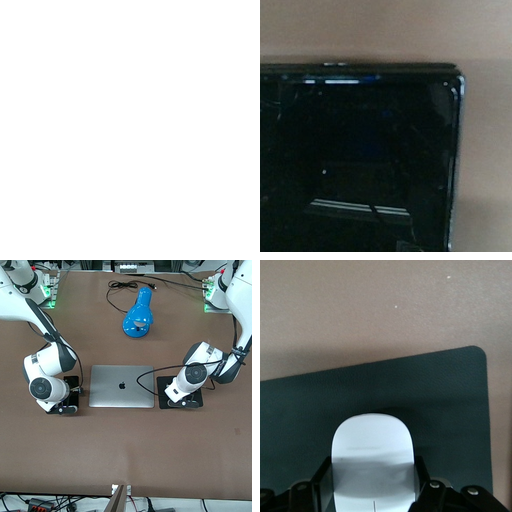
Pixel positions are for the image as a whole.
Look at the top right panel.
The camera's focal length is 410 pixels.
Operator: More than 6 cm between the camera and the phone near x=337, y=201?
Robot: Yes.
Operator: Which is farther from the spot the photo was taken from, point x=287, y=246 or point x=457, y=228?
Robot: Point x=457, y=228.
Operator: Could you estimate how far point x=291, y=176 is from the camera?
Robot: 12.5 cm.
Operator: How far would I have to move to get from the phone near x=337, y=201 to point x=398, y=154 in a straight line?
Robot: 2.5 cm.
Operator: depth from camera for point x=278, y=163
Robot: 12.4 cm.
